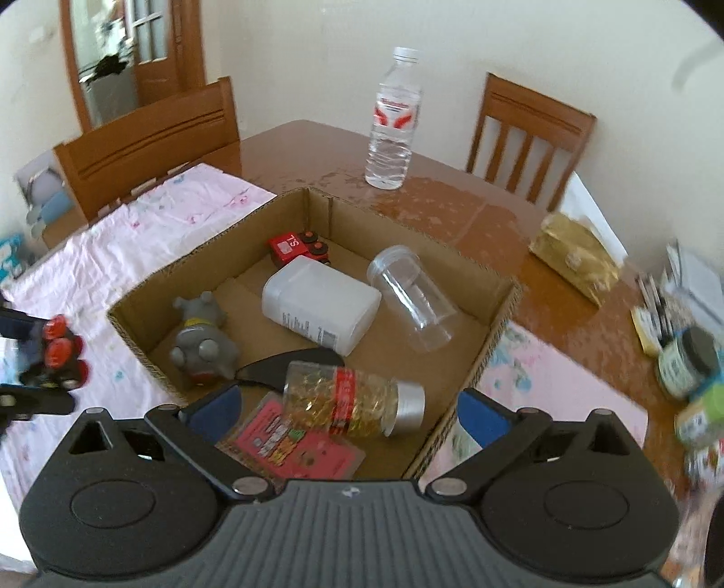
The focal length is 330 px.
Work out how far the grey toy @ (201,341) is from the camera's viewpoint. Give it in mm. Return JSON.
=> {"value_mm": 240}
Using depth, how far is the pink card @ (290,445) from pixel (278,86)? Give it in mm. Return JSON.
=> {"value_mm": 1717}
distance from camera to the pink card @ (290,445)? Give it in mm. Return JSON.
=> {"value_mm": 222}
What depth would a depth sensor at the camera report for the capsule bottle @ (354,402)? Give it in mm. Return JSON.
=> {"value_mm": 204}
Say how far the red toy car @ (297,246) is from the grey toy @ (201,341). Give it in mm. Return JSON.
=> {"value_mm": 139}
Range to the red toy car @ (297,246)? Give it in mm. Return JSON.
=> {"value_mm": 329}
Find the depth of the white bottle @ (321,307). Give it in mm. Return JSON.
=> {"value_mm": 264}
